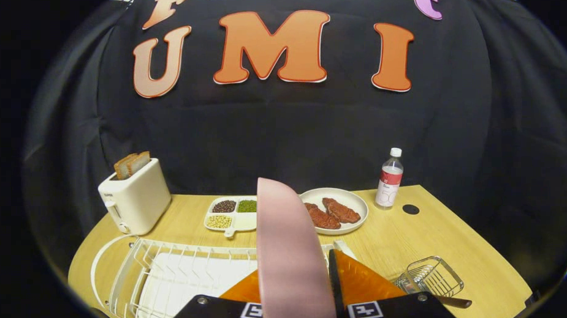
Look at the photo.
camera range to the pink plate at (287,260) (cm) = 7.9
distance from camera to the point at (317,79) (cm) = 56.1
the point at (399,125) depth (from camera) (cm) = 59.3
